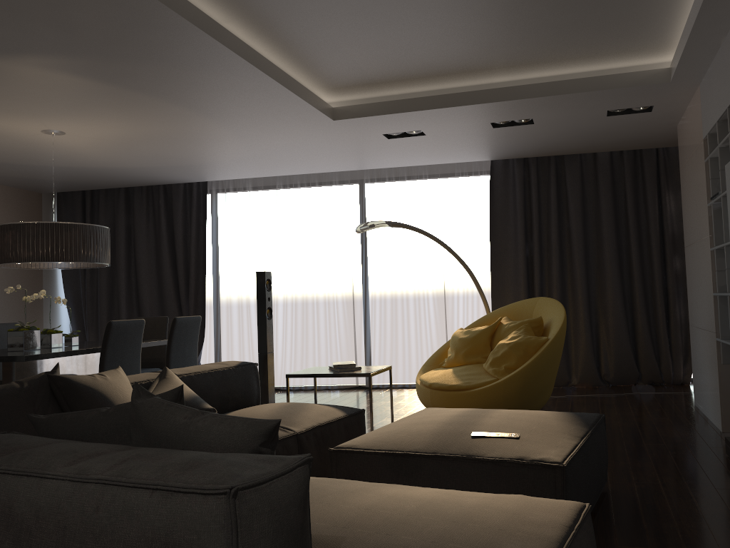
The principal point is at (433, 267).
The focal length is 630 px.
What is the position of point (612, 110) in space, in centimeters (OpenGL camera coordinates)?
(147, 130, -517)

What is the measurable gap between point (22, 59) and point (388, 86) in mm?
2399

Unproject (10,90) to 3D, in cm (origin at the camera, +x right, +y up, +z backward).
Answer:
(-278, 116, -411)

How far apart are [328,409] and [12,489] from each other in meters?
2.21

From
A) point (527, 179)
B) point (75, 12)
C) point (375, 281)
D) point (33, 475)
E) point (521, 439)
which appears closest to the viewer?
point (33, 475)

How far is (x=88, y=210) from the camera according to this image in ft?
25.4

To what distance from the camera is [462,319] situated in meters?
7.28

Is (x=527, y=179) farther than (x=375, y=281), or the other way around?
(x=375, y=281)

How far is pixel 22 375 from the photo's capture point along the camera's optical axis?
4.63 metres

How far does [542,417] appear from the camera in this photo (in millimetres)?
3041

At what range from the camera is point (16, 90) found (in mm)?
4130

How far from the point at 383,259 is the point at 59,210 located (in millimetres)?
4172

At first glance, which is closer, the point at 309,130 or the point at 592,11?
the point at 592,11

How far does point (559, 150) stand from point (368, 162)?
201 centimetres

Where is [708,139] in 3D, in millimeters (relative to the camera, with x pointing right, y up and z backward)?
(1917, 893, -4370)

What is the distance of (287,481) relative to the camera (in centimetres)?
131

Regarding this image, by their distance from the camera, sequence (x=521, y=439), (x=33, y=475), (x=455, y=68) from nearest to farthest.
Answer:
(x=33, y=475)
(x=521, y=439)
(x=455, y=68)

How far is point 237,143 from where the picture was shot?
5.69 meters

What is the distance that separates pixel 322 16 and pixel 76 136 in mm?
2859

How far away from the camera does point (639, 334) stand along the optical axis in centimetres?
668

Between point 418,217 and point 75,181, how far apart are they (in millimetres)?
3867

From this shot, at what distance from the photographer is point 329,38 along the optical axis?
3964 millimetres

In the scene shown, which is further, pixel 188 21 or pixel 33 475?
pixel 188 21
